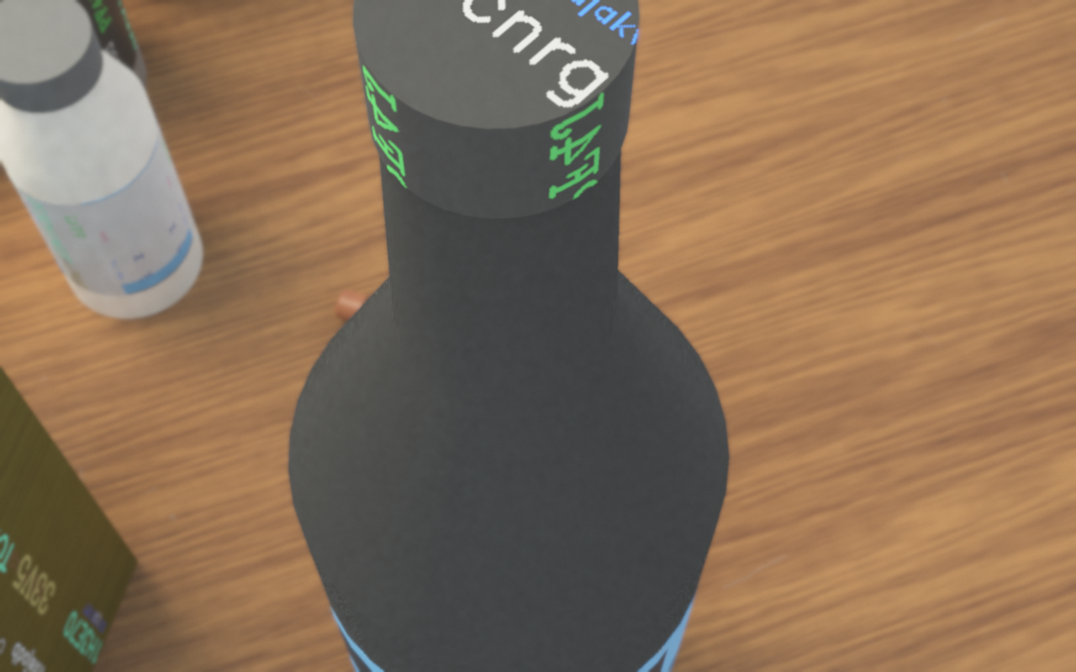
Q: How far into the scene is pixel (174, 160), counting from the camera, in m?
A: 0.509m
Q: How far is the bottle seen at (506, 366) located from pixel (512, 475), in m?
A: 0.024m
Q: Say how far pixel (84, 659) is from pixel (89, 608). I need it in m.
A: 0.017m
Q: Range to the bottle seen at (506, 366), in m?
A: 0.197m
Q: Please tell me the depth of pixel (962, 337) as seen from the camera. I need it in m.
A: 0.479m
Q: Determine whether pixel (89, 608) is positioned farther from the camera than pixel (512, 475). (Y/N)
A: Y
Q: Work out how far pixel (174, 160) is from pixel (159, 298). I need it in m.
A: 0.058m
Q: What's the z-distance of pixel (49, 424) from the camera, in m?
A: 0.464m
